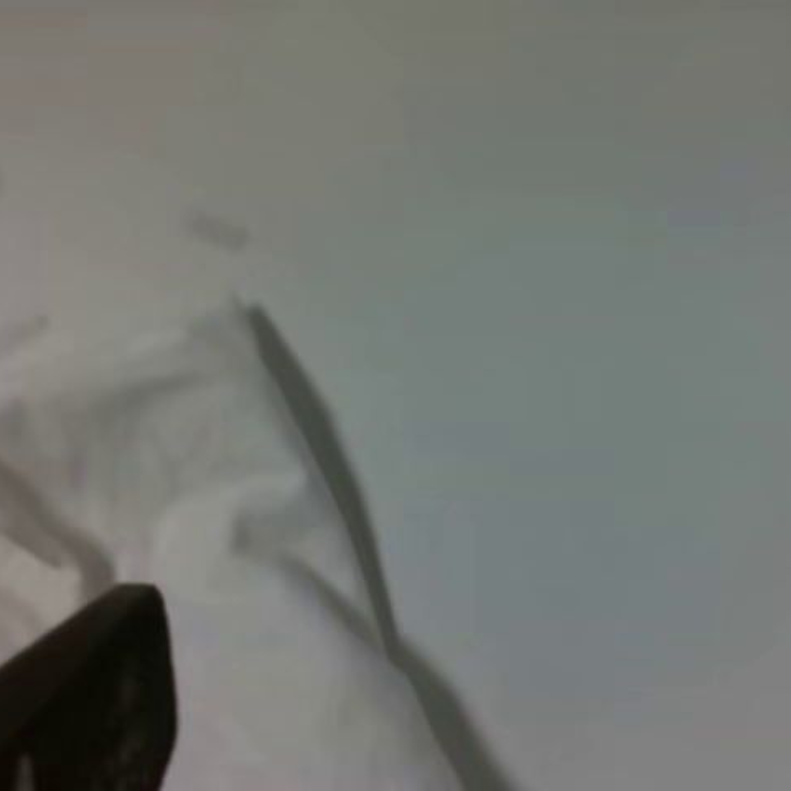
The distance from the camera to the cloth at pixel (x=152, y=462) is 41.8 centimetres.
